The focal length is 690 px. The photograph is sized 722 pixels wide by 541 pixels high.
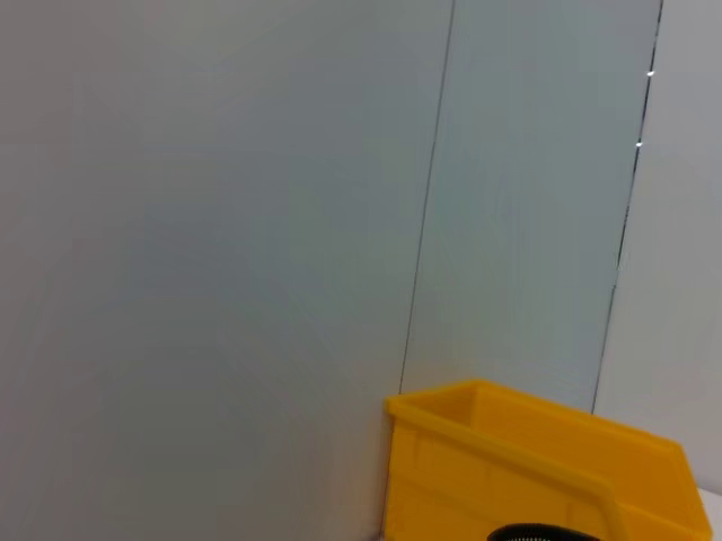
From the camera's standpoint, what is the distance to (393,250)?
0.521 m

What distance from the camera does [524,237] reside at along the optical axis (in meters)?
0.666

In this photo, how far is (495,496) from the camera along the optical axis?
0.486m

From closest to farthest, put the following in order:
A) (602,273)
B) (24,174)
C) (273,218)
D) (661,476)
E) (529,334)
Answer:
(24,174)
(273,218)
(661,476)
(529,334)
(602,273)

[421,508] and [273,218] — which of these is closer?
[273,218]

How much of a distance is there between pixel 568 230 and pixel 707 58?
26.2cm

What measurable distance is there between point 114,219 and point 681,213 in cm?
66.9

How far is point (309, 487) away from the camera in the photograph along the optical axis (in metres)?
0.495

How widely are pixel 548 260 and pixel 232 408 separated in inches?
16.09

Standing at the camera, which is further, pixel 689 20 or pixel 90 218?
pixel 689 20

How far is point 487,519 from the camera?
49.3 centimetres

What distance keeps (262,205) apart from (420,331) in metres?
0.205

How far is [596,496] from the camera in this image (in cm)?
43.6

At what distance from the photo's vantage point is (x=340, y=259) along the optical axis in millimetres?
479

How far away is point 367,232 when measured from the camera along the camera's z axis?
1.626 feet

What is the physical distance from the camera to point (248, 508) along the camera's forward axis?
17.86 inches

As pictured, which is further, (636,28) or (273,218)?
(636,28)

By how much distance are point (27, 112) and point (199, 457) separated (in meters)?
0.218

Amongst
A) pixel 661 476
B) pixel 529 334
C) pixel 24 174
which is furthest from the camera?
pixel 529 334

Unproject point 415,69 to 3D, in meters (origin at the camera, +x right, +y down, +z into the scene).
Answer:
(0.046, -0.150, 0.506)

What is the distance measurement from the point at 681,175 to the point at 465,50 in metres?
0.384

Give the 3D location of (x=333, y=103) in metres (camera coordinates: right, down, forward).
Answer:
(-0.013, -0.112, 0.449)

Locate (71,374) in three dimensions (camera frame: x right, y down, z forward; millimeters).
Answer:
(-141, 51, 347)
